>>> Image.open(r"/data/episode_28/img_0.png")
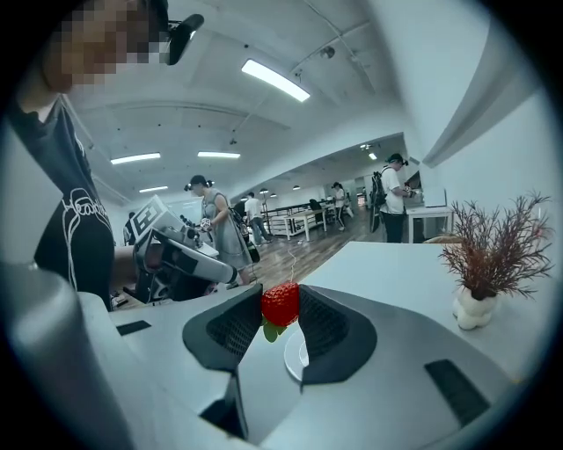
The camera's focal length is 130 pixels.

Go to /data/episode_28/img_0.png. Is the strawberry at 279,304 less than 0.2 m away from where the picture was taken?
Yes

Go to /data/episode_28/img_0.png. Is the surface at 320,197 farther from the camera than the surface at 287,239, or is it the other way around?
The surface at 320,197

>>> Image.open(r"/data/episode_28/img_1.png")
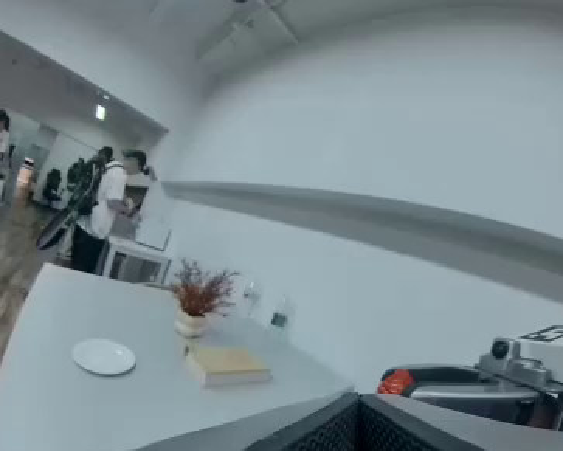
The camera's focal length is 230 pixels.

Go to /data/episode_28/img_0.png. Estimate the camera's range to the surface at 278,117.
2.90 m

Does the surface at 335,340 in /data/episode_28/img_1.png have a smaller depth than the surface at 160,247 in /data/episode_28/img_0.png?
No

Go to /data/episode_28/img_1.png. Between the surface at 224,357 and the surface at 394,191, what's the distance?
0.82 m

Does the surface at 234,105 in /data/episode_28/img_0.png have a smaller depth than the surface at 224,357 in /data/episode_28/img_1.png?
No

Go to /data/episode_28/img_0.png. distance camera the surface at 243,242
1.42 m

